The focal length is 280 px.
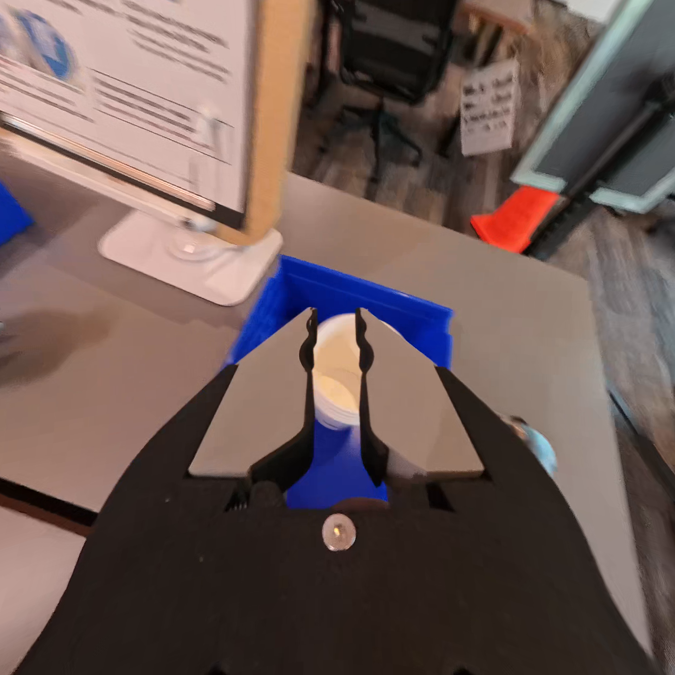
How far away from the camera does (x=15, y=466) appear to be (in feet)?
0.941

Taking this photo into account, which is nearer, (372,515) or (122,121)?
(372,515)

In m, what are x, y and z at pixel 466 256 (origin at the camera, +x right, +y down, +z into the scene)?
(0.236, -0.148, 0.518)

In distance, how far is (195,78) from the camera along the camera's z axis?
0.210 metres

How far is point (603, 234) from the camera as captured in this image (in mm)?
1900

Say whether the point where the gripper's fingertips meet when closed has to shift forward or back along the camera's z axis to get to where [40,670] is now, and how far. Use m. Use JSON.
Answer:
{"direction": "back", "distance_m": 0.114}

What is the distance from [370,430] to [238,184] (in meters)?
0.254

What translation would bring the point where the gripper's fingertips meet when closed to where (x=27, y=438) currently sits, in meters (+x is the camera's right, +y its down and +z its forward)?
(-0.326, 0.121, 0.146)

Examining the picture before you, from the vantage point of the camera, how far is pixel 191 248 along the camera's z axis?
0.424 metres

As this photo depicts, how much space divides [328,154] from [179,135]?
1.888m

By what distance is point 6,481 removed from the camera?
28.2 centimetres

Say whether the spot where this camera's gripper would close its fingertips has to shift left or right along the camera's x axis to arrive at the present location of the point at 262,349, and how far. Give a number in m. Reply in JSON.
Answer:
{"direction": "left", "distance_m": 0.027}

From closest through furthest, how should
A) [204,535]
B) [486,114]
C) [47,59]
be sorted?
[204,535] < [47,59] < [486,114]

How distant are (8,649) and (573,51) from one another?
19.132ft

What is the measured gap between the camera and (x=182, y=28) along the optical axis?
0.195 m

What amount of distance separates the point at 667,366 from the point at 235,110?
221.0 cm

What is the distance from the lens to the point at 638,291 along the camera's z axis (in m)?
1.697

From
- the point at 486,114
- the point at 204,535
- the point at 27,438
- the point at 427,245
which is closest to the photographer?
the point at 204,535

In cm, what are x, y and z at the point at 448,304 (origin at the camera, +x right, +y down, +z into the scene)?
(18.1, -5.4, 46.3)

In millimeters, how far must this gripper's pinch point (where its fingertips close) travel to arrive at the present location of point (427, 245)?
426

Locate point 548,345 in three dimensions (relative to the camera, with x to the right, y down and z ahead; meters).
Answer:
(0.339, 0.013, 0.455)

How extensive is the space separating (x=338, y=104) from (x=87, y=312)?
2.459 meters

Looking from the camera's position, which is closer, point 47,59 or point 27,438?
point 47,59

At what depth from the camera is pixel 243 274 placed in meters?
0.425

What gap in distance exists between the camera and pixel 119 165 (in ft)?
0.875

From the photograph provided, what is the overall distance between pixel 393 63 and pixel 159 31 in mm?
1693

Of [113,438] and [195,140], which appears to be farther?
[113,438]
